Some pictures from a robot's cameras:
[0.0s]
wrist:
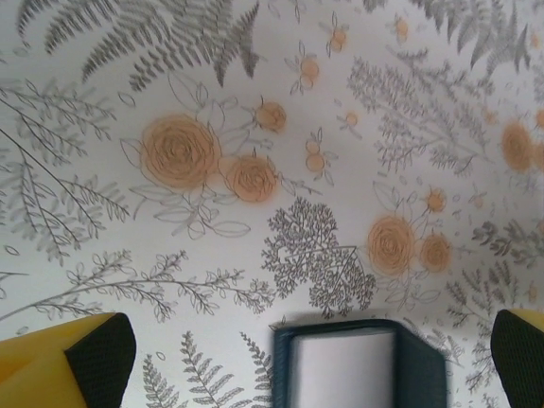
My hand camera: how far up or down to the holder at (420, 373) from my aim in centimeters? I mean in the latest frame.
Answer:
Around 11 centimeters down, I think.
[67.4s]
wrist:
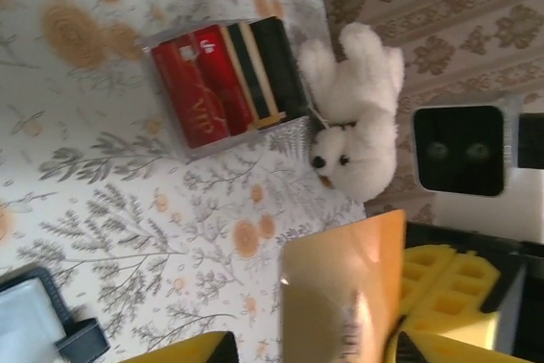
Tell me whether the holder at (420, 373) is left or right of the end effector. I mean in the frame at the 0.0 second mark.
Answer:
Confirmed: right.
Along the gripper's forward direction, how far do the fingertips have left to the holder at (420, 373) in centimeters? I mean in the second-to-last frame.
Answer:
8 centimeters more.
